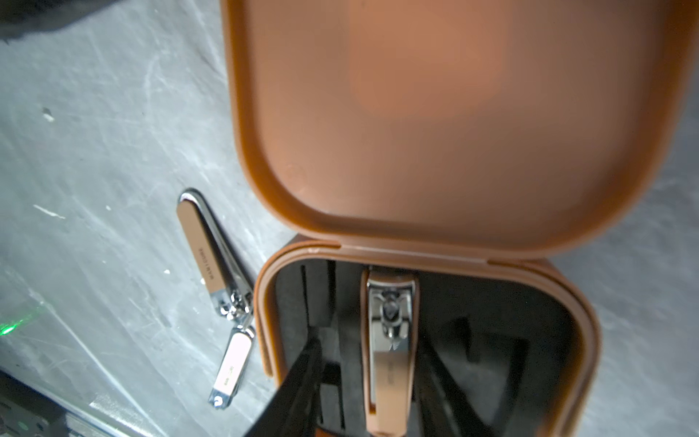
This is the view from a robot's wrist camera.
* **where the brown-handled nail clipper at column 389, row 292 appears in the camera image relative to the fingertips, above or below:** above
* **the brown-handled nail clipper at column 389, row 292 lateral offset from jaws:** 1 cm to the right
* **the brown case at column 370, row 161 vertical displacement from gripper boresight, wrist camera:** 7 cm up
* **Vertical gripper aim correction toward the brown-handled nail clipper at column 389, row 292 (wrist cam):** up
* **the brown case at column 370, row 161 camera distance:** 7 cm
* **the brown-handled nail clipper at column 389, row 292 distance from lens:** 8 cm
